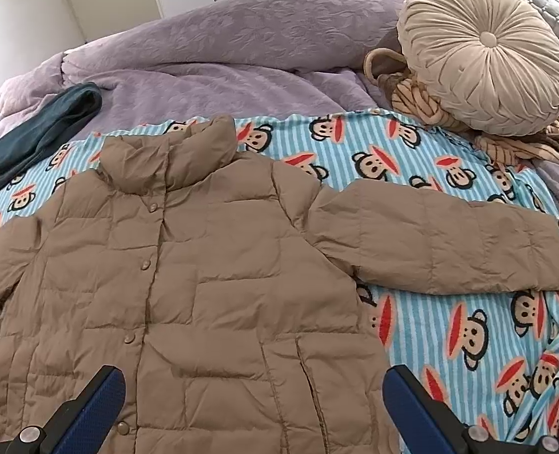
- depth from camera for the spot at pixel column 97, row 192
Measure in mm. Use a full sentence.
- From the viewpoint of this photo, the spot at pixel column 97, row 192 is 428 mm away.
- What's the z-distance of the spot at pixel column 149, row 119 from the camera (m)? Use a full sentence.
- The spot at pixel column 149, row 119 appears at a camera distance of 0.590 m.
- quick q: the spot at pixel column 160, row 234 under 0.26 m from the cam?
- no
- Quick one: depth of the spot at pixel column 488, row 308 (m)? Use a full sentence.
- Measured from the camera, the spot at pixel column 488, row 308 is 0.346 m away.
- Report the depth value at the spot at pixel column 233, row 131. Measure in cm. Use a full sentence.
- Looking through the camera, the spot at pixel column 233, row 131 is about 46.7 cm away.
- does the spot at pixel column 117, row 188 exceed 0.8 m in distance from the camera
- no
